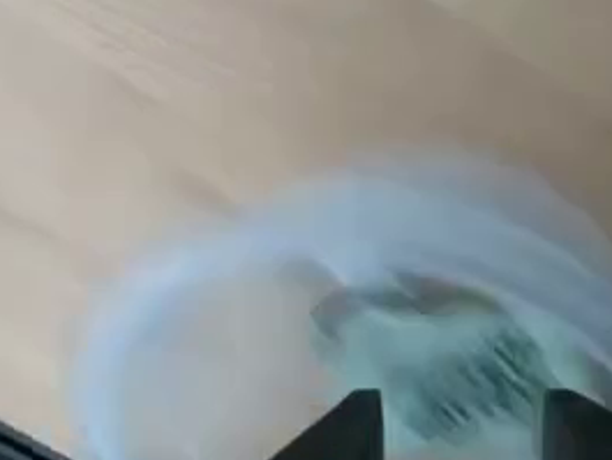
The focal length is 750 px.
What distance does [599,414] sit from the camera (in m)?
0.090

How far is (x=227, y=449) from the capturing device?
228mm

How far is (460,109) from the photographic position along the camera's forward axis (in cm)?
13.8

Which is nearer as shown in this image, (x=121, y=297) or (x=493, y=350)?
(x=493, y=350)

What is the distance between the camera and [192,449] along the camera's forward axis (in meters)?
0.235

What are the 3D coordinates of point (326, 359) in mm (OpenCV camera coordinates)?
(6, 33, 190)

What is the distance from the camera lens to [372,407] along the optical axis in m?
0.096

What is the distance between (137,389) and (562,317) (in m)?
0.131

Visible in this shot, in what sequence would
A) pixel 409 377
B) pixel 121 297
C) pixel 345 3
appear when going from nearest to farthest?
pixel 345 3 < pixel 409 377 < pixel 121 297

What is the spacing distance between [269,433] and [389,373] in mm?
52

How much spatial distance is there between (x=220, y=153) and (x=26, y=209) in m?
0.060

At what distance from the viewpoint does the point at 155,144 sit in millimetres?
168

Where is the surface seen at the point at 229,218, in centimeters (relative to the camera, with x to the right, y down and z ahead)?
(-1.7, -0.2, 17.3)

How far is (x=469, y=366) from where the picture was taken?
0.172 metres

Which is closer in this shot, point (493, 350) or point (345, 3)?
point (345, 3)

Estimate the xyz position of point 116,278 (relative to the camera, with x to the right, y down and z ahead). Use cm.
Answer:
(-4.8, 1.3, 19.8)

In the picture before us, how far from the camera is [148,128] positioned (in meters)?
0.166

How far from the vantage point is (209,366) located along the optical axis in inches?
8.17

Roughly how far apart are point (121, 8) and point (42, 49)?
0.076 feet

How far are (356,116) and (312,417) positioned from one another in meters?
0.095

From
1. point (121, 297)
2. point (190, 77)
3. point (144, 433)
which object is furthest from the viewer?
point (144, 433)

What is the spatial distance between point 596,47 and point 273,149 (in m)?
0.067

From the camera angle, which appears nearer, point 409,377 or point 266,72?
point 266,72
